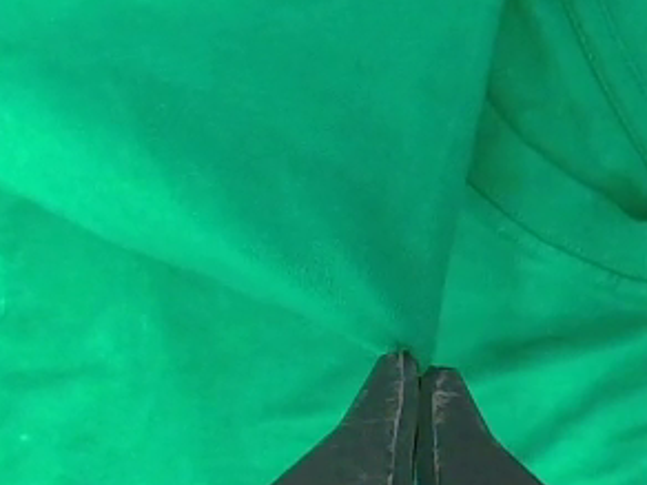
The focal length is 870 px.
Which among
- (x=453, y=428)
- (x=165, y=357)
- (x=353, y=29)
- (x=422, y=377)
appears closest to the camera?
(x=453, y=428)

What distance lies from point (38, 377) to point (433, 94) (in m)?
0.178

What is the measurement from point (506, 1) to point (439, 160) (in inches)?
2.44

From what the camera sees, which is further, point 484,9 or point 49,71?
point 49,71

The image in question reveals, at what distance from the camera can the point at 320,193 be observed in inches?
8.28

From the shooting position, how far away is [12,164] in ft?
0.830

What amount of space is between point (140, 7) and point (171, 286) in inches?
3.41

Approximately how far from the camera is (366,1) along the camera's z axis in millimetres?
229

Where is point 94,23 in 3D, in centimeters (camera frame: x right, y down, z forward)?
(-6.4, -6.2, 25.9)

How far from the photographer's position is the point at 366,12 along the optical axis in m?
0.228

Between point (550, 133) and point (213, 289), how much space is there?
116 millimetres

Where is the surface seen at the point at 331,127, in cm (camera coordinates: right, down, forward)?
(0.2, -2.9, 21.9)

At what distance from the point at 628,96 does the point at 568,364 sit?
0.077 meters

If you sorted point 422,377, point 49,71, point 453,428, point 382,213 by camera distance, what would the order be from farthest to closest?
point 49,71
point 382,213
point 422,377
point 453,428

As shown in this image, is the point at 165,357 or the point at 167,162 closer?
the point at 167,162

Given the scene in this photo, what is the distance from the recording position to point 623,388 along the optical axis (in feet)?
0.781

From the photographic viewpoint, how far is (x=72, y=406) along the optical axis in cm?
30.7

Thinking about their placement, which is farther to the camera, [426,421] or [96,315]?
[96,315]

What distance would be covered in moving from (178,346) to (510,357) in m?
0.109

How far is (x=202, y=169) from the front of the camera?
0.722 feet

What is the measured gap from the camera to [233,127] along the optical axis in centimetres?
22.6

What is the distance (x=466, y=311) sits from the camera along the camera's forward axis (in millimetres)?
253

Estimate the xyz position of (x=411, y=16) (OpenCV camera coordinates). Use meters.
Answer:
(0.023, -0.057, 0.222)
